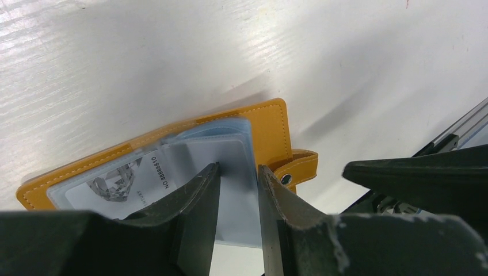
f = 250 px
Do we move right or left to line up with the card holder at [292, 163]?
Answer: Right.
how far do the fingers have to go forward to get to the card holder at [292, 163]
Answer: Approx. 1.6 centimeters.
